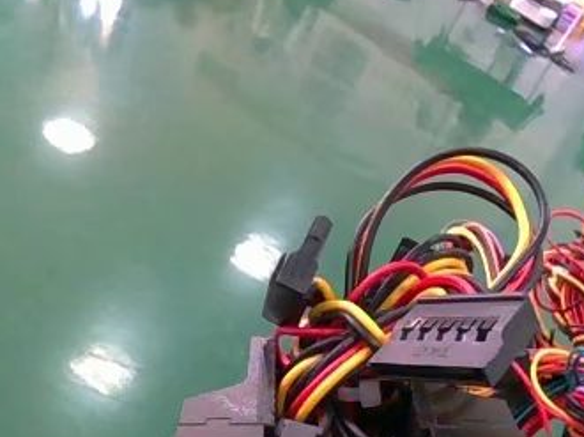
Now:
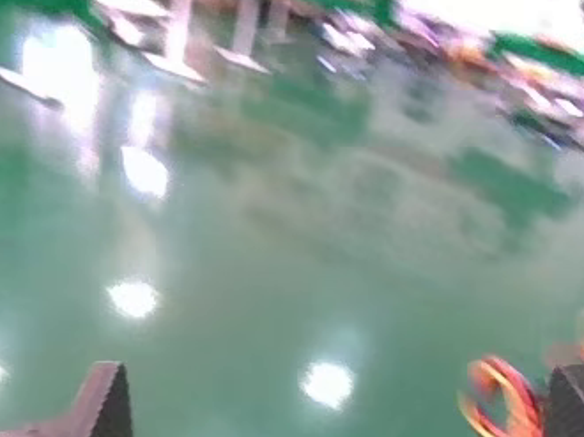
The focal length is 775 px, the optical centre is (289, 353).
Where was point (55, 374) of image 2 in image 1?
out of view
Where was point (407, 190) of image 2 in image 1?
[370, 68]
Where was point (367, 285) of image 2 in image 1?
[313, 158]
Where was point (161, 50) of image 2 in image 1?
out of view
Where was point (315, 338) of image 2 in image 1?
[250, 209]
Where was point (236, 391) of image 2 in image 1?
[162, 244]
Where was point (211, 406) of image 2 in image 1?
[135, 254]
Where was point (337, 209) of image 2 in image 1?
[294, 73]
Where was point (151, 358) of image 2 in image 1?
[79, 198]
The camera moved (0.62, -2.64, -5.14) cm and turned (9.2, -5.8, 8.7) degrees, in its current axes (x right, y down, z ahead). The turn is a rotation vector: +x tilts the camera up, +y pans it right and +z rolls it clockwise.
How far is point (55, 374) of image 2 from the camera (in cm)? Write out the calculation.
Same point in image 1: out of view, so can't triangulate
Depth by eye ≈ 218.6 cm
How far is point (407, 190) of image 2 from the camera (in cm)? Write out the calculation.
Same point in image 1: (370, 68)
Lens distortion: small
With the camera's turn undone = (370, 68) rotated by (-9.2, 5.8, -8.7) degrees = (411, 185)
Parallax in y = 185 - 190 = -5 px, too small to triangulate
Depth by eye ≈ 405.1 cm
